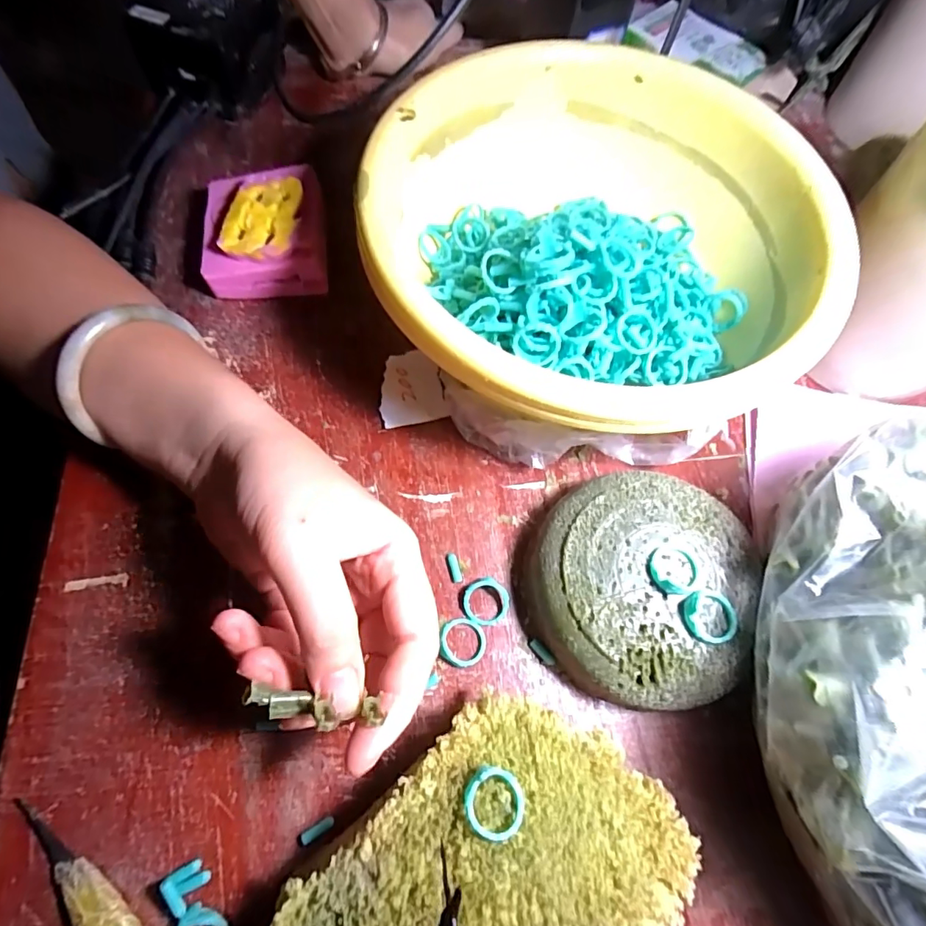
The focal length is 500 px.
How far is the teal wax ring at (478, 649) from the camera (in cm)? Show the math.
Edge pixels: (462, 617), (462, 669)
True size ≈ 2.5 cm
Size in pixels = 669 − 617 = 52 px
Distance from the camera = focal length × true size / size in pixels = 500 × 2.5 / 52 = 24.0 cm
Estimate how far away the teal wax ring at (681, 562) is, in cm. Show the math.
Edge pixels: (668, 544), (668, 596)
True size ≈ 2.2 cm
Size in pixels = 596 − 544 = 52 px
Distance from the camera = focal length × true size / size in pixels = 500 × 2.2 / 52 = 21.2 cm
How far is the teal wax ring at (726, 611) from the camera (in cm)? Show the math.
Edge pixels: (681, 617), (737, 617)
True size ≈ 2.4 cm
Size in pixels = 737 − 681 = 56 px
Distance from the camera = focal length × true size / size in pixels = 500 × 2.4 / 56 = 21.4 cm
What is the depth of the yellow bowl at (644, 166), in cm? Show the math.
Edge pixels: (356, 236), (859, 239)
True size ≈ 27.2 cm
Size in pixels = √((859 − 356)² + (239 − 236)²) = 503 px
Distance from the camera = focal length × true size / size in pixels = 500 × 27.2 / 503 = 27.0 cm
